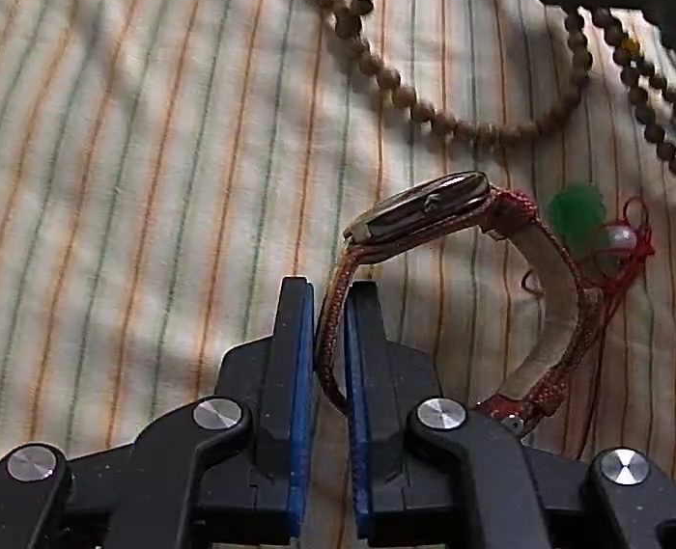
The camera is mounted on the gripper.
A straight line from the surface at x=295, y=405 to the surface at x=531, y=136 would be 11 centimetres long.
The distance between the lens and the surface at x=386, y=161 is 15 centimetres.
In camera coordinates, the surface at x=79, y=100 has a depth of 14 centimetres.
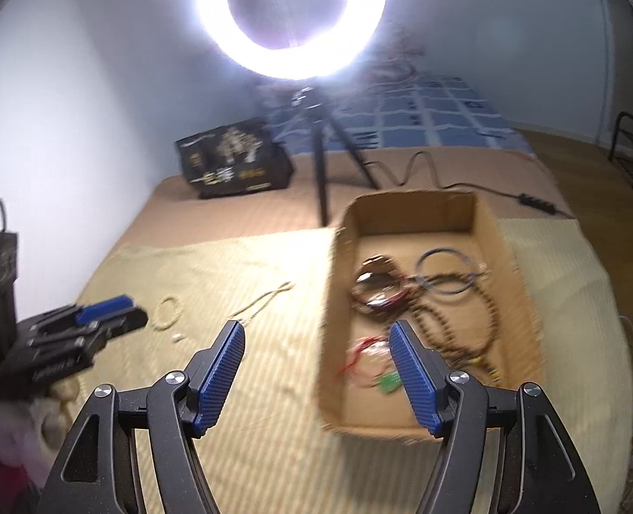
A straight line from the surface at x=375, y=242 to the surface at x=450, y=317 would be 14 centimetres long.
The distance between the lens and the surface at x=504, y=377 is 18 centimetres.
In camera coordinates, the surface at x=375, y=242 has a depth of 34 centimetres.
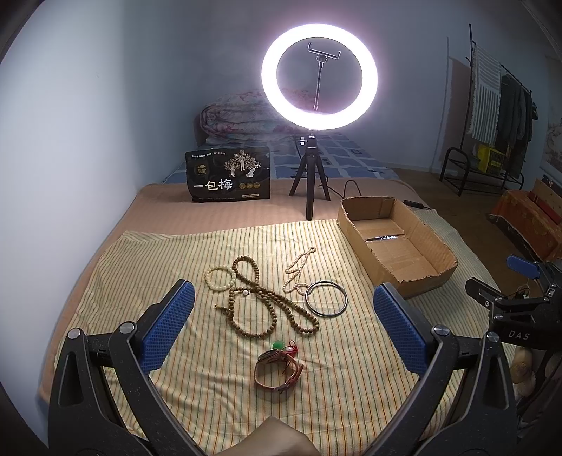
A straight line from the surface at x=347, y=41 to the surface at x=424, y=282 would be 49 centimetres long.
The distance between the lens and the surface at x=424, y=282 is 29 centimetres.
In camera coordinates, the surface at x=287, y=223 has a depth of 51 centimetres.
